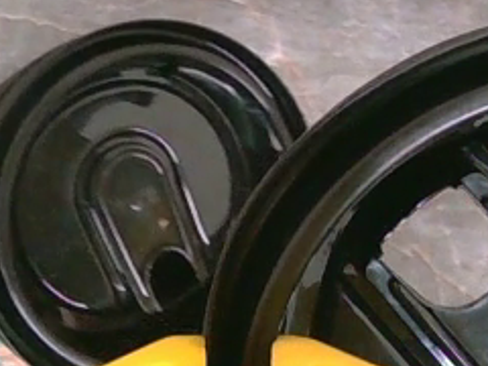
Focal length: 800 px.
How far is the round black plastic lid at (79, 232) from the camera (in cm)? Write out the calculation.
Physical size ~ 8.2 cm
Endpoints: (18, 350), (187, 25)
Size in the image = sqrt((187 - 18)**2 + (350 - 25)**2) = 366 px
Distance = focal length * physical size / size in the image = 800 * 8.2 / 366 = 17.9 cm
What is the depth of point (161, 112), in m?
0.206
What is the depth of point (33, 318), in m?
0.173
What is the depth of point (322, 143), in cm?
8.7
